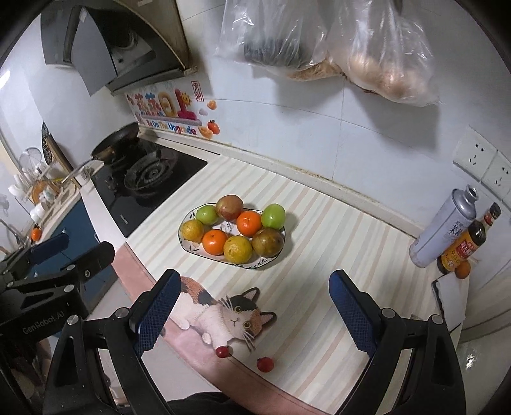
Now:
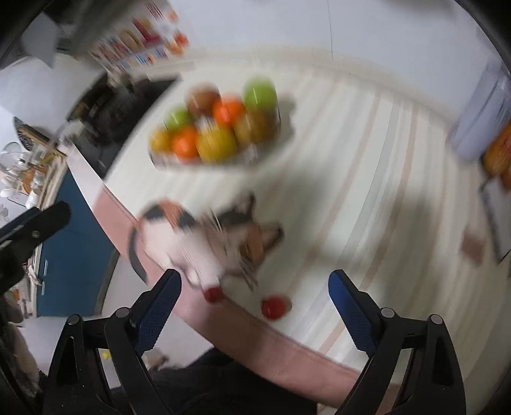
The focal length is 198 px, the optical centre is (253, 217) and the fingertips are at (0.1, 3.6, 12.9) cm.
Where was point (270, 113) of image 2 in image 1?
[279, 231]
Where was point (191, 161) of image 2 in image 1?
[215, 255]
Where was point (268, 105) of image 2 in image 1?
[279, 225]
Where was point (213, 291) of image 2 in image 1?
[221, 350]
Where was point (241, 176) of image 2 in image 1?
[251, 271]
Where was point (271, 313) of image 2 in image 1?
[263, 367]
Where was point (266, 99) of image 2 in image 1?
[278, 220]
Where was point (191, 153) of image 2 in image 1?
[218, 253]
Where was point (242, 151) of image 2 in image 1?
[255, 256]
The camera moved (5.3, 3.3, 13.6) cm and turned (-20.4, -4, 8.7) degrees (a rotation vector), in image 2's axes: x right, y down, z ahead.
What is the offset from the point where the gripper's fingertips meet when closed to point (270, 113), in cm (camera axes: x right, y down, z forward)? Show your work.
Match in image 1: (279, 231)
Lens distortion: too large to triangulate
Depth ≈ 26.1 cm
Right of the camera ≈ 2.4 cm
Down from the camera ≈ -15.1 cm
From the fingertips = (right, down, depth) - fingertips = (2.4, -15.1, 26.1) - (0.1, 3.6, 12.9) = (2.3, -18.7, 13.2) cm
Between the fingers? no
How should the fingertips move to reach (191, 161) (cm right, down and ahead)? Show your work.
Match in image 1: (215, 255)
Lens distortion: too large to triangulate
Depth ≈ 32.1 cm
Right of the camera ≈ -10.7 cm
Down from the camera ≈ -9.6 cm
From the fingertips = (right, down, depth) - fingertips = (-10.7, -9.6, 32.1) - (0.1, 3.6, 12.9) = (-10.8, -13.2, 19.2) cm
Between the fingers? no
